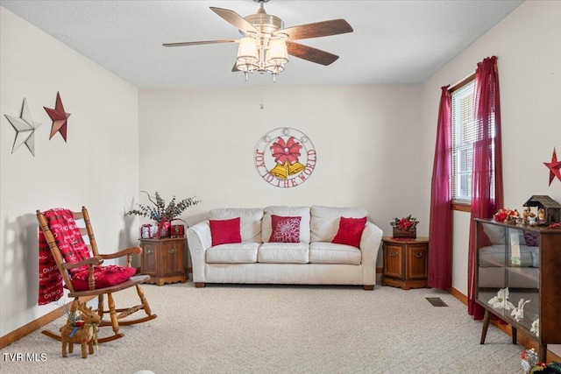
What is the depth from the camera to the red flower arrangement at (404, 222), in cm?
513.3
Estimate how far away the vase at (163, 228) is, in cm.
537.7
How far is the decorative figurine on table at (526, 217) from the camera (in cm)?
269.9
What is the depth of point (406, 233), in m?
5.13
